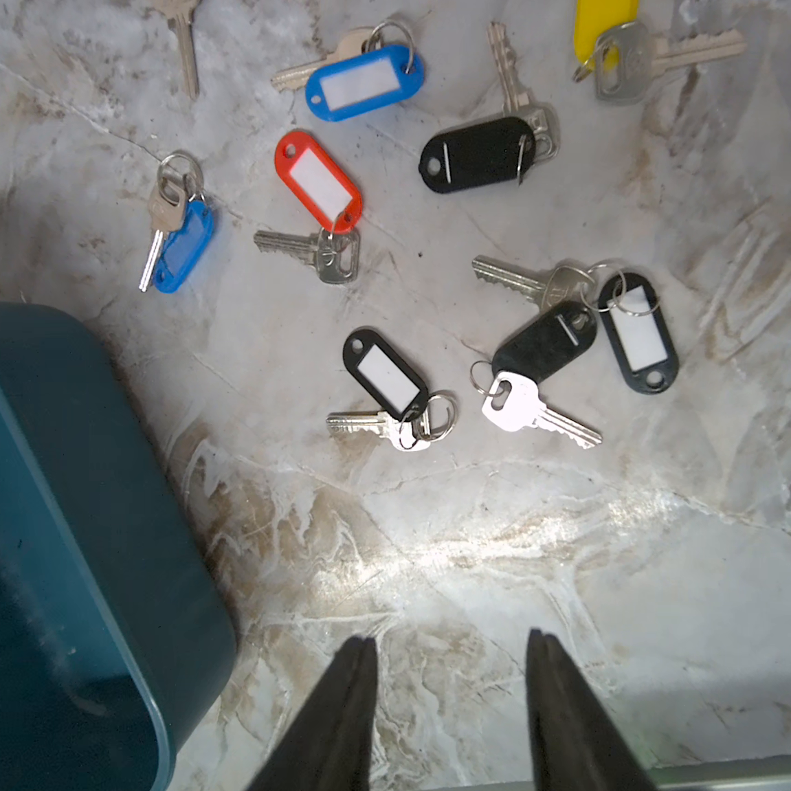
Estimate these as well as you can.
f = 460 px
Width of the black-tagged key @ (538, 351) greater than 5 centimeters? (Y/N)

N.

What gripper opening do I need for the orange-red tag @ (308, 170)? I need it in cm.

2.2 centimeters.

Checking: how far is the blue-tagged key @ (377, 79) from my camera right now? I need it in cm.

18.6 centimeters.

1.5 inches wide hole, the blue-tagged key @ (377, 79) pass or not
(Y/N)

Y.

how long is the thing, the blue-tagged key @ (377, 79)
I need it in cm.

4.8 centimeters.

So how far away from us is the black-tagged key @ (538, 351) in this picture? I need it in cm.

19.8 centimeters.

